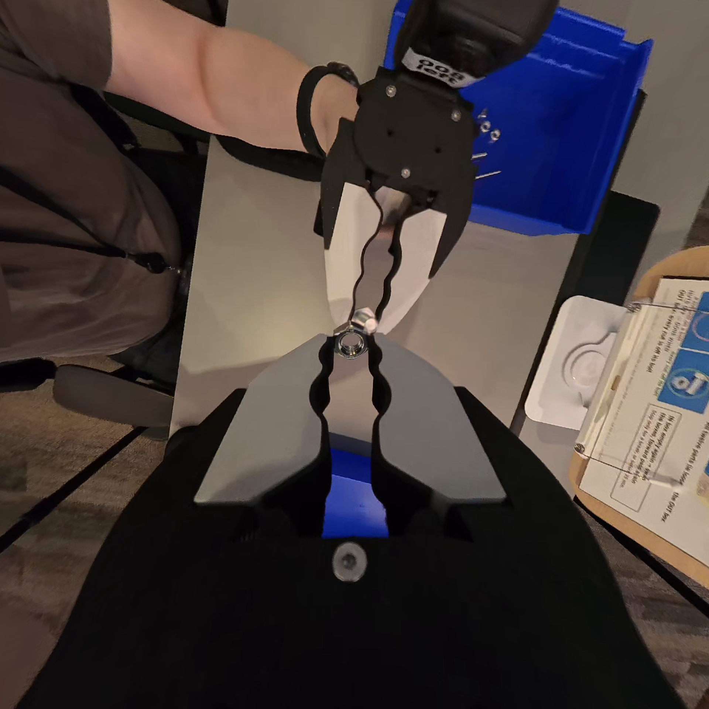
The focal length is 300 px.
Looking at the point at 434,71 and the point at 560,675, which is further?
the point at 434,71

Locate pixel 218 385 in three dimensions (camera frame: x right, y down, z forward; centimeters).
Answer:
(-22.3, 5.1, 48.7)

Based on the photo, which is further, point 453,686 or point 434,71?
point 434,71

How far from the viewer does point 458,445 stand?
0.076 meters

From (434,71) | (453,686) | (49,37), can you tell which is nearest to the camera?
(453,686)

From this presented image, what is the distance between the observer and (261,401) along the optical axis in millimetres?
90

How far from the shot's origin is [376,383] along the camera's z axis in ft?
0.338

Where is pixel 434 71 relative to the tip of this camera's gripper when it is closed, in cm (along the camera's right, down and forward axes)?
(4.2, -13.9, 0.7)

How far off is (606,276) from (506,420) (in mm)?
291

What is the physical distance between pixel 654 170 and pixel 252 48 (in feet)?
1.950

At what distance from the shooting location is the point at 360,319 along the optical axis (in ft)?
0.489

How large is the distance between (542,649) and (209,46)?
45.2cm

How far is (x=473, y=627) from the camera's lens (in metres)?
0.043

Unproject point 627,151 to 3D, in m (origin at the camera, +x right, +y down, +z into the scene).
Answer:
(0.419, -0.311, 0.456)

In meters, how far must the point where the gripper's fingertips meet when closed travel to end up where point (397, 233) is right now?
0.090

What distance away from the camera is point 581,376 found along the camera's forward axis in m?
0.516

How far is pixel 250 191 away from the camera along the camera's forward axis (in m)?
0.431

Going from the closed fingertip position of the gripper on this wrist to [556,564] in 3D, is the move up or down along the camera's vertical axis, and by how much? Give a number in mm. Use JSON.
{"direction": "down", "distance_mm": 44}

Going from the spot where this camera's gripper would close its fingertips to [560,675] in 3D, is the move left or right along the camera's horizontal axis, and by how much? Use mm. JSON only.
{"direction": "right", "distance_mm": 28}

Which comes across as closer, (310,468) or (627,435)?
(310,468)

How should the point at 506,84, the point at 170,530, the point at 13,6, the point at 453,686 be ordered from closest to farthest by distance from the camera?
the point at 453,686 < the point at 170,530 < the point at 13,6 < the point at 506,84

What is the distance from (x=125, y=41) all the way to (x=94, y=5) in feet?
0.083

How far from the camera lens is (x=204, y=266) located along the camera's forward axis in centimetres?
44.6

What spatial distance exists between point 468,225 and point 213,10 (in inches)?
41.40

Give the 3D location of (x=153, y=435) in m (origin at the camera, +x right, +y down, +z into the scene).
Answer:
(-0.799, 0.323, 1.179)

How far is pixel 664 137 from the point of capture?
0.455 m

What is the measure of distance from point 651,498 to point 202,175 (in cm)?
83.0
